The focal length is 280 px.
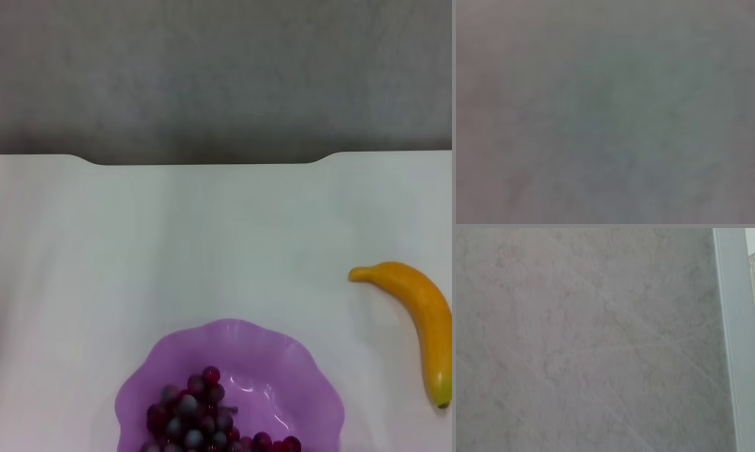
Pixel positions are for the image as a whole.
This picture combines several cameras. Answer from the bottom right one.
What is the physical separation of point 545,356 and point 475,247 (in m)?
0.220

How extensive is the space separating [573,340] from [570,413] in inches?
4.80

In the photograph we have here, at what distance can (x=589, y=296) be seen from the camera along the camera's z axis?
494 millimetres

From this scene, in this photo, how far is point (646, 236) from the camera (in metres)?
0.518

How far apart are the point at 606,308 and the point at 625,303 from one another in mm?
35

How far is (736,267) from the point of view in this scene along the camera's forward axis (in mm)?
525

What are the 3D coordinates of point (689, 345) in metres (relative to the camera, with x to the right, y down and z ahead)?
(0.144, 0.009, 0.508)

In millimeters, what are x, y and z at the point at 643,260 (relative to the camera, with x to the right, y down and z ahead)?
(62, -144, 512)

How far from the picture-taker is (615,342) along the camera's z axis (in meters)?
0.492

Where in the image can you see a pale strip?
[731,344]

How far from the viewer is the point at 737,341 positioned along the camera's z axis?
0.514 meters

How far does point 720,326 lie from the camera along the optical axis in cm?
51.9

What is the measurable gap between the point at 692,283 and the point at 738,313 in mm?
101

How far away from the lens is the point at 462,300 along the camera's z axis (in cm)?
47.3

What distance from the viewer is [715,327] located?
20.36 inches
